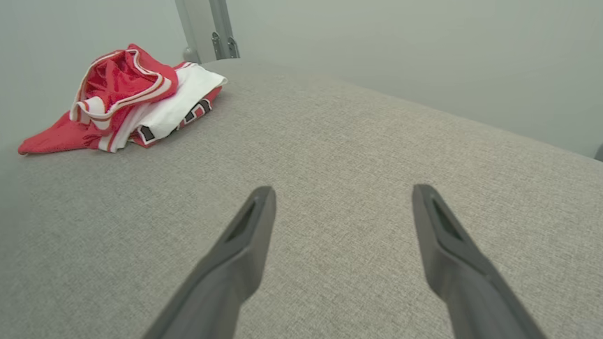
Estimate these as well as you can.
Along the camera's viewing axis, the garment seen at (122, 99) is 37.2 cm out.
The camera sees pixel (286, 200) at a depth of 28.7 cm.
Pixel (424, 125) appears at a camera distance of 37.4 cm.
